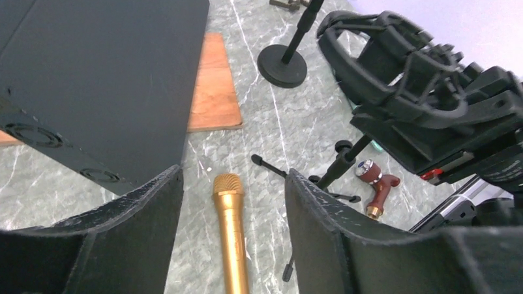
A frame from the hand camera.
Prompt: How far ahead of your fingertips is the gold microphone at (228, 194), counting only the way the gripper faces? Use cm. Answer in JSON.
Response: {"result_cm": 11.1}

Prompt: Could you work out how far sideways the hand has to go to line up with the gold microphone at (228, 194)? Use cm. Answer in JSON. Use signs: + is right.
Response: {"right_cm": -1.9}

